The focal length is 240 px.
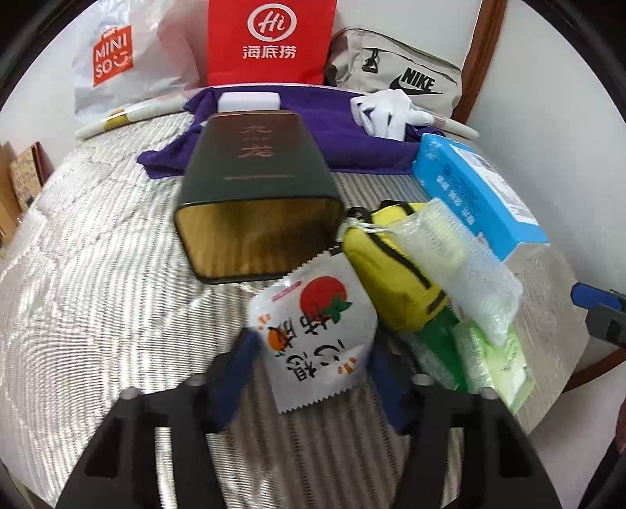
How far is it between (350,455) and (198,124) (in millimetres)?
289

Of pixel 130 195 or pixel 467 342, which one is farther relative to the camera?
pixel 130 195

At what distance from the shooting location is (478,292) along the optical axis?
11.9 cm

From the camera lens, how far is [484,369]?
104 mm

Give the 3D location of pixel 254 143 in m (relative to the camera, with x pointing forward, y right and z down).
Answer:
(0.120, -0.031, -0.073)

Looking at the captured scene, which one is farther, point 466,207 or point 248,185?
point 466,207

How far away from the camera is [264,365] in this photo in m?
0.118

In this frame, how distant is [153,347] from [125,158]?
25.1 centimetres

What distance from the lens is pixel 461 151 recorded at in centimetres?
19.2

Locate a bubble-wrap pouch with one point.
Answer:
(462,274)

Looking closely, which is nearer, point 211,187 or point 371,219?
point 211,187

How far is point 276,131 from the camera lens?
133 millimetres

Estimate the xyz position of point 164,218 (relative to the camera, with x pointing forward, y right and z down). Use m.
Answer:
(0.163, -0.115, -0.043)

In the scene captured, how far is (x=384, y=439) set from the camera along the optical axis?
10.2cm

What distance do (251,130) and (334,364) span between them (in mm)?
143

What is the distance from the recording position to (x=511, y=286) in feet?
0.453

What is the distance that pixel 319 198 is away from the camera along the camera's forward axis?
10.2cm

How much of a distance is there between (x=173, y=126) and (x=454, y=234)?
1.203ft
